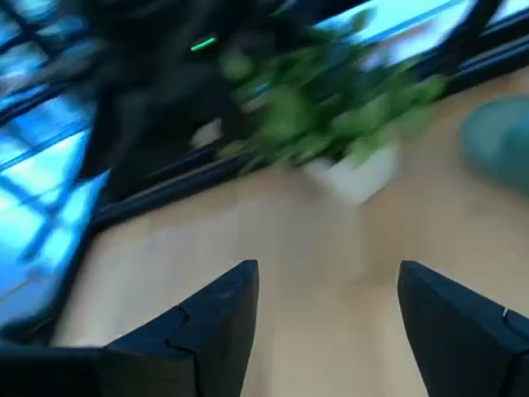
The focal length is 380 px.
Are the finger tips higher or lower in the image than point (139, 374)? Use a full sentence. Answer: In the image, the finger tips appear higher than point (139, 374).
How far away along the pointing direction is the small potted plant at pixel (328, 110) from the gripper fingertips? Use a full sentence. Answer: Only counting the approach direction, the small potted plant at pixel (328, 110) is forward of the fingertip plane by 19 cm.
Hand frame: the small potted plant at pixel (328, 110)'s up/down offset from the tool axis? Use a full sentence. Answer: The up/down offset of the small potted plant at pixel (328, 110) from the tool axis, in the gripper's frame, is 3 cm up.
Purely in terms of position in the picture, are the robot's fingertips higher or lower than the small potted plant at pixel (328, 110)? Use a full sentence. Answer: In the picture, the robot's fingertips appear lower than the small potted plant at pixel (328, 110).
